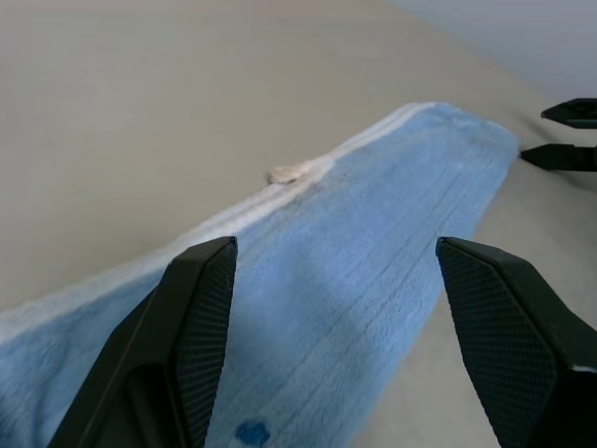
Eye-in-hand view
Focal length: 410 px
Going by depth from the camera, is the point at column 8, row 387 the nearer one relative to the point at column 290, row 148? Yes or no?
=> yes
More than 3 in between the camera and the point at column 65, row 315? Yes or no?
=> yes
Is the camera closer to the point at column 298, row 333 than to the point at column 236, row 182? Yes or no?
=> yes
depth of the point at column 156, row 263
Tell me briefly.
=> Estimated at 6.7 in.
Give the depth of the point at column 450, row 134 relative to the camera. Answer in a sentence.
=> That's 13.8 in.
Distance between the point at column 65, row 315 and the point at column 298, row 333 please
Tell me briefly.
=> About 3.4 in, straight-line.
